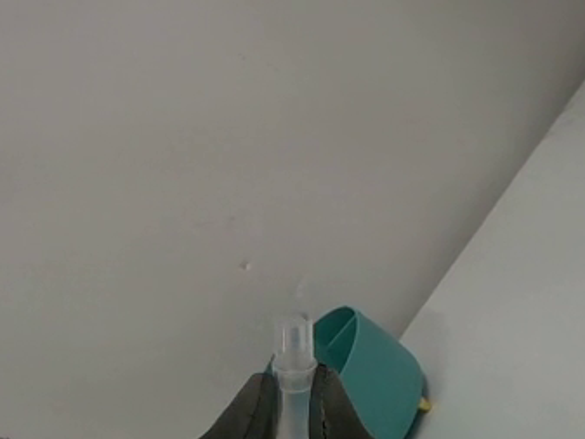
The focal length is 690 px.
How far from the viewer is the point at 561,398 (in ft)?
1.469

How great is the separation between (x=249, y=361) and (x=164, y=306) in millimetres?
106

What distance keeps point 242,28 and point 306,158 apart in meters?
0.141

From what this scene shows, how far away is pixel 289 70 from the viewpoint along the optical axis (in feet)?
2.337

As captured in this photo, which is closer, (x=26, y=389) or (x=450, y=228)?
(x=26, y=389)

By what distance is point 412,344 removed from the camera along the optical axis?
672 millimetres

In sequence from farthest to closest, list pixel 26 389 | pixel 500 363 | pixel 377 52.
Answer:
1. pixel 377 52
2. pixel 26 389
3. pixel 500 363

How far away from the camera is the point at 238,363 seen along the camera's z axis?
0.715 metres

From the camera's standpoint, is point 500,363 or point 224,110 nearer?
point 500,363

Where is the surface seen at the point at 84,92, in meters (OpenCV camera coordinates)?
(-0.198, -0.119, 0.680)

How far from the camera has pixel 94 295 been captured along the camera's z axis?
688 millimetres

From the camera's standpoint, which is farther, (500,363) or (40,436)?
(40,436)

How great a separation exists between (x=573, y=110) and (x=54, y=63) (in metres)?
0.519

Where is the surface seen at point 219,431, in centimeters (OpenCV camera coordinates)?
(-1.1, 3.3, 10.4)

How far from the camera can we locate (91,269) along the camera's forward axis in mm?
686

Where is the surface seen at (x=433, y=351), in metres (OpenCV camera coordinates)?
(0.132, 0.124, 0.630)

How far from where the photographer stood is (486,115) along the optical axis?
0.750 metres

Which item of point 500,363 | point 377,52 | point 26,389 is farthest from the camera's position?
point 377,52

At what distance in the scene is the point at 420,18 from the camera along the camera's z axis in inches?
28.87

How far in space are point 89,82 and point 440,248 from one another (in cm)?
39.5

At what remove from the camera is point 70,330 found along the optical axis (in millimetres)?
685

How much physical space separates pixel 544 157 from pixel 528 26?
0.503 ft

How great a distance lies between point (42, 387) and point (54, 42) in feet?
1.098
